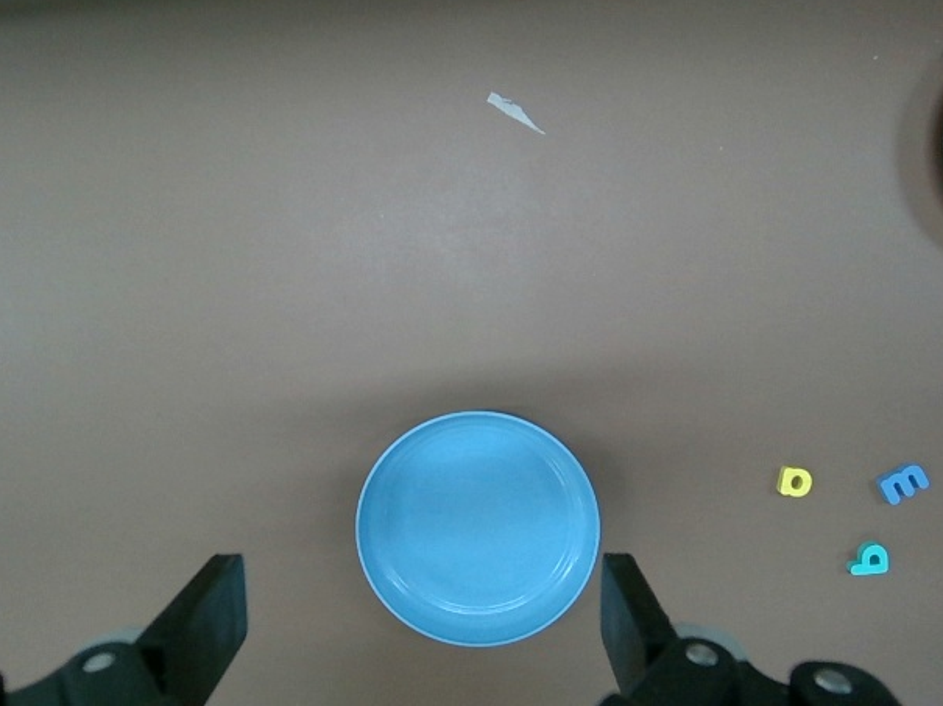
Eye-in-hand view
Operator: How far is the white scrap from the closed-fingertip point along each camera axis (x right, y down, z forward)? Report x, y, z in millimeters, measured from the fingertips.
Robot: (45, -250, 319)
